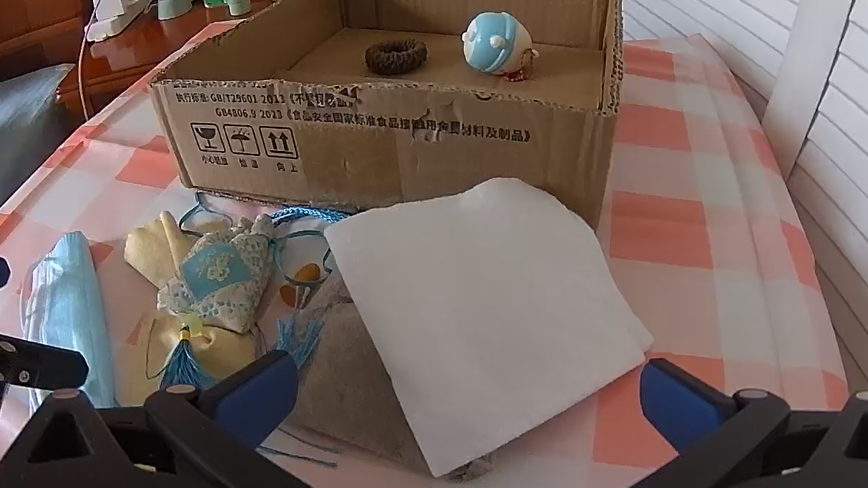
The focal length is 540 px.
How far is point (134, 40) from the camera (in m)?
0.669
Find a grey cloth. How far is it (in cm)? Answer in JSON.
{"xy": [361, 389], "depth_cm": 18.8}
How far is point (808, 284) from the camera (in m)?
0.251
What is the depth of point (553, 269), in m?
0.214
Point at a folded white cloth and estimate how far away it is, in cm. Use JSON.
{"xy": [489, 310], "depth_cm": 19.3}
